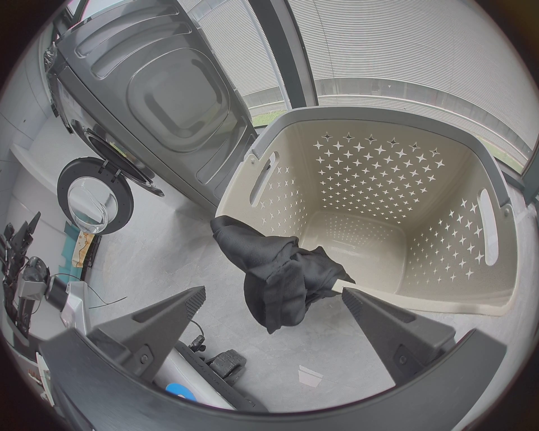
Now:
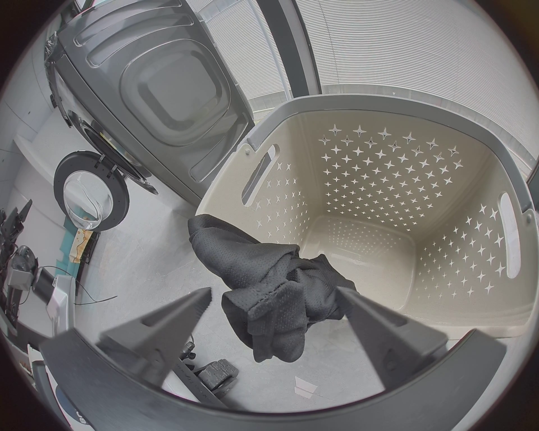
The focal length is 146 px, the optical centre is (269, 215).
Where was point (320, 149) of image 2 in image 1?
[314, 153]
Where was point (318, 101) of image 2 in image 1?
[312, 112]
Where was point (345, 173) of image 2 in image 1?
[338, 173]
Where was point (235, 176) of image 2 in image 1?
[244, 182]
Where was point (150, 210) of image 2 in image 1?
[152, 211]
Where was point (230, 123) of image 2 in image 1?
[230, 127]
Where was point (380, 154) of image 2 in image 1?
[367, 156]
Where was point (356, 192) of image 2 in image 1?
[349, 189]
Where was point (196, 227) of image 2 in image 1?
[218, 226]
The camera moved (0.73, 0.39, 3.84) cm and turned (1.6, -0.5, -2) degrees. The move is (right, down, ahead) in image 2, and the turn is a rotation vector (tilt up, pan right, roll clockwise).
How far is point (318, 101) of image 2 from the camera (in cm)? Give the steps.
In image 1: (312, 112)
Lens distortion: too large to triangulate
Depth ≈ 18.3 cm
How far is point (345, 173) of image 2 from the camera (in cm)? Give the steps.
In image 1: (338, 173)
Lens distortion: too large to triangulate
Depth ≈ 28.3 cm
